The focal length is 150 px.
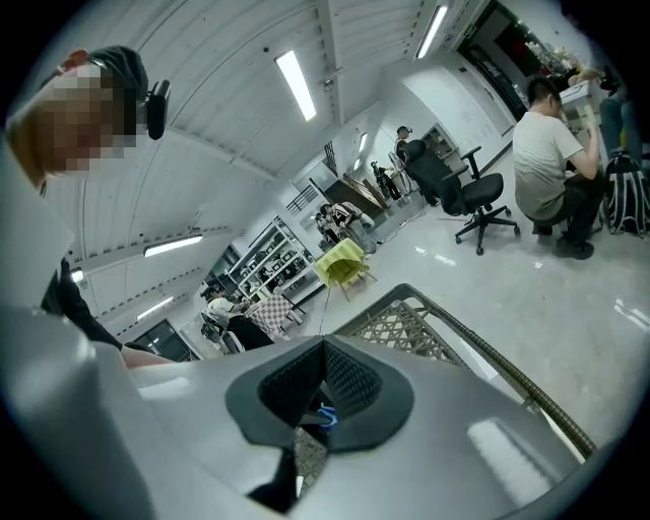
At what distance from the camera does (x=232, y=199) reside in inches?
113.86

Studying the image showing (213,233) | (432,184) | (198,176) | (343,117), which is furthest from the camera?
(213,233)

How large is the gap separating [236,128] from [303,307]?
349.1 cm

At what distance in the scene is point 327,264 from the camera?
1877mm

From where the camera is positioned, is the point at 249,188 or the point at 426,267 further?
the point at 249,188

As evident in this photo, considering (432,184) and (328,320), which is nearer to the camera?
(432,184)

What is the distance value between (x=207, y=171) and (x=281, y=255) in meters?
2.316

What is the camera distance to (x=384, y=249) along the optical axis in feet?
9.353

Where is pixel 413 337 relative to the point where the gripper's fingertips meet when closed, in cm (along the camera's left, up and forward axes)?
(-21.5, -12.9, 20.3)

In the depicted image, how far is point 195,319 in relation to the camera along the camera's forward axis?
4.208 metres

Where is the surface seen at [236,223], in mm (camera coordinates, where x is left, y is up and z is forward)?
(2394, 974, 3734)

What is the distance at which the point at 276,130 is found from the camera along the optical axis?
6.864ft

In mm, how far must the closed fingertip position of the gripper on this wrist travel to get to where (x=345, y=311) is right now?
2004

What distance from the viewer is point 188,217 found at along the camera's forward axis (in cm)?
222.4

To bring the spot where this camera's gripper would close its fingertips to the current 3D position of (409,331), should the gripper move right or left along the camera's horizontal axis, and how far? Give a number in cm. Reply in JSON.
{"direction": "right", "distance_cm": 21.7}

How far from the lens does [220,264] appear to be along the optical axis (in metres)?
4.812

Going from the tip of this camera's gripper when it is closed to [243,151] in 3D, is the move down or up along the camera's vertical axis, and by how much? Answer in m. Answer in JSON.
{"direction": "up", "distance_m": 1.675}

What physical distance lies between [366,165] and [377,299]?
5.324 m

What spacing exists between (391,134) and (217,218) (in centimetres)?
486.4

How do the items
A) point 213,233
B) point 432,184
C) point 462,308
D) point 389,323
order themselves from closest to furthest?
point 389,323, point 462,308, point 432,184, point 213,233

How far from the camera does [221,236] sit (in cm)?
358.5

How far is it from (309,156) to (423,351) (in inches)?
153.24

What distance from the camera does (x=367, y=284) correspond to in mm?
2183

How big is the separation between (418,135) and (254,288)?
465.2 cm

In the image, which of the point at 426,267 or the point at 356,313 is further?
the point at 356,313

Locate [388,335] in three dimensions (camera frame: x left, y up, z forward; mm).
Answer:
(-170, -203, 373)

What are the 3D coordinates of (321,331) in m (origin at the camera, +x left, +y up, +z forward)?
(0.053, -0.969, 1.972)
